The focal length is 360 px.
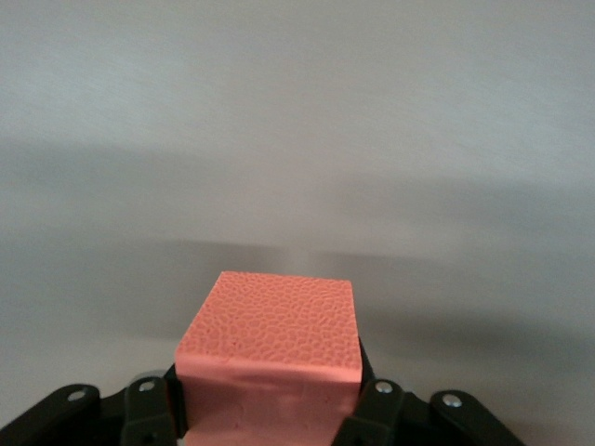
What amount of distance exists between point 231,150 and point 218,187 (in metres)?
0.027

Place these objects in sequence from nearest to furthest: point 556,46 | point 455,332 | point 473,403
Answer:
point 473,403 → point 556,46 → point 455,332

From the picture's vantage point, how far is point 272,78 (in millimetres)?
229

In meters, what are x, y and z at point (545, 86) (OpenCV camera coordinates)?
(0.155, -0.089, 0.226)

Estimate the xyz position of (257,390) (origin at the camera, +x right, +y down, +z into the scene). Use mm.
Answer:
(-14, 51, 112)

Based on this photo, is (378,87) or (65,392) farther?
(378,87)

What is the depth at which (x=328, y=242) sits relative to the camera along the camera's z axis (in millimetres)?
252

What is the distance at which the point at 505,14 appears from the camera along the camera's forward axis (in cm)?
21.8

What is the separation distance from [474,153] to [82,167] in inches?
10.39

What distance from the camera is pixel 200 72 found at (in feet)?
0.752

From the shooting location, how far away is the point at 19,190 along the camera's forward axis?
0.249 metres

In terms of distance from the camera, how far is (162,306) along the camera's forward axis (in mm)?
266

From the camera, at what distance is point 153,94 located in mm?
233

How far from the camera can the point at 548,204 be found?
242mm

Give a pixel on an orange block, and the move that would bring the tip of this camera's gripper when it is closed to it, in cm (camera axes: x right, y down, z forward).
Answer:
(275,357), offset (0.3, -2.2, -5.2)

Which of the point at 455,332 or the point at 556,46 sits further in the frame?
the point at 455,332

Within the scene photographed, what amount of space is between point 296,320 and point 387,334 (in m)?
0.157

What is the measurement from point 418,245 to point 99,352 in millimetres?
253
